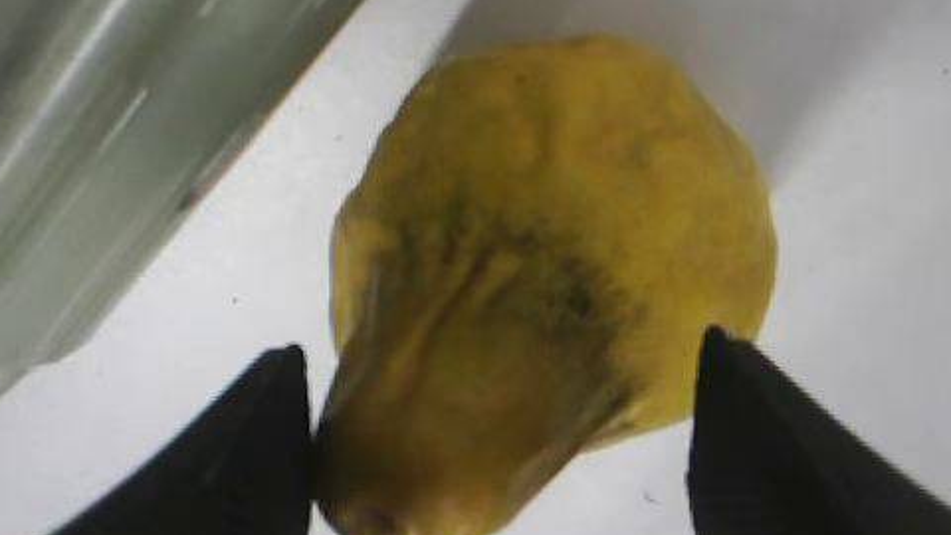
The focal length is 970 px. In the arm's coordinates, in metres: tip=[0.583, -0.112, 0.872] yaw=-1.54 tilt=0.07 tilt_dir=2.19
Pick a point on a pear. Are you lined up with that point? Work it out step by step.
Pear: pixel (539, 288)
Spot straight below the gripper: (502, 413)
Offset right in the image ≈ 0.004 m
Offset up in the image ≈ 0.013 m
Image right, in the arm's axes = (cos(yaw), sin(yaw)) = (cos(-1.54), sin(-1.54)) = (0.031, -1.000)
Image up, in the arm's axes = (-sin(yaw), cos(yaw)) = (1.000, 0.031)
Move = offset right × image right + offset up × image up = 0.004 × (0.031, -1.000) + 0.013 × (1.000, 0.031) = (0.013, -0.004) m
Goal = tip + move = (0.583, -0.112) + (0.013, -0.004) = (0.596, -0.116) m
Length of the move = √(0.013² + (-0.004)²) = 0.014 m
Lined up (within 0.02 m)? 0.014 < 0.02, so yes
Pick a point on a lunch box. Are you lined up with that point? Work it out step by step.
Lunch box: pixel (94, 28)
Spot straight below the gripper: (502, 413)
Offset right in the image ≈ -0.050 m
Offset up in the image ≈ 0.044 m
Image right, in the arm's axes = (cos(yaw), sin(yaw)) = (cos(-1.54), sin(-1.54)) = (0.031, -1.000)
Image up, in the arm's axes = (-sin(yaw), cos(yaw)) = (1.000, 0.031)
Move = offset right × image right + offset up × image up = -0.050 × (0.031, -1.000) + 0.044 × (1.000, 0.031) = (0.042, 0.051) m
Goal = tip + move = (0.583, -0.112) + (0.042, 0.051) = (0.625, -0.061) m
Length of the move = √(0.042² + 0.051²) = 0.066 m
Lined up (within 0.02 m)? 0.066 ≥ 0.02, so no
